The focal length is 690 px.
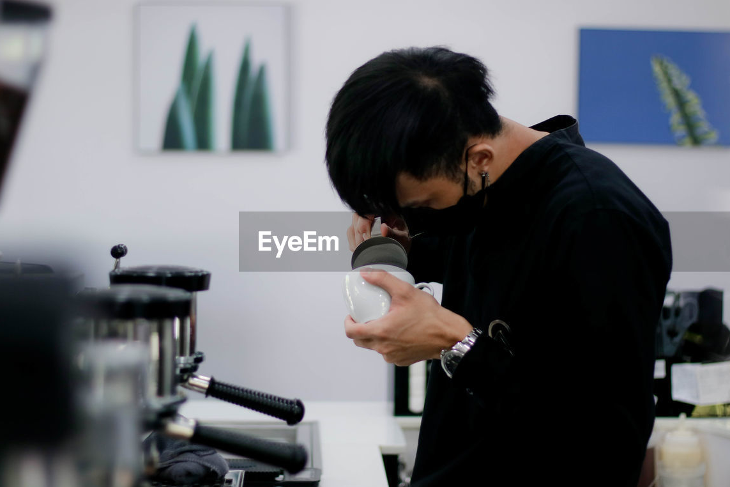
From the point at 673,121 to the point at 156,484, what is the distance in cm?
203

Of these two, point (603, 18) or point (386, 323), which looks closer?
point (386, 323)

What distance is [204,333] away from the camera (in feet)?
7.66

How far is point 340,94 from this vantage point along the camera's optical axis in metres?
1.04

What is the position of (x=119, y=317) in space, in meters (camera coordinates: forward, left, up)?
(0.57, 0.20, -0.06)

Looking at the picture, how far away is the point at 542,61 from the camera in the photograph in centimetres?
236

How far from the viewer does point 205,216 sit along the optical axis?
2.32 meters

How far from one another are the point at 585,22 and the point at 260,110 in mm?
1149

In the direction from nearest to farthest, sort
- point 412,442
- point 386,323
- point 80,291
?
point 80,291
point 386,323
point 412,442

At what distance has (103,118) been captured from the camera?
228cm

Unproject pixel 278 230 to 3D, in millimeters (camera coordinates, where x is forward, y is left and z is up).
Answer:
(2340, 293, 45)

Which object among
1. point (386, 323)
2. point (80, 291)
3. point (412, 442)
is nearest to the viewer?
point (80, 291)

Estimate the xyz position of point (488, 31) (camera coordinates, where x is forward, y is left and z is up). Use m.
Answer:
(2.35, -0.42, 0.72)

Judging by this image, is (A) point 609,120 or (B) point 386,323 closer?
(B) point 386,323

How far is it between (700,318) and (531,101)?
34.9 inches

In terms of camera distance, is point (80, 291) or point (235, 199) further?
point (235, 199)

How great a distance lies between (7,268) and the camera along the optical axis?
0.45 metres

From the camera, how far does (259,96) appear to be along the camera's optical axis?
2.30 meters

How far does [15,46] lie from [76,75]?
2050 mm

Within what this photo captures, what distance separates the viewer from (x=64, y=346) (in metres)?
0.44

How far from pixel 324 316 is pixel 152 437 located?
1666 mm

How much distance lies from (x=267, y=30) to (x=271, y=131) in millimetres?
332

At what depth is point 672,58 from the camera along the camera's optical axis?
2.36 metres
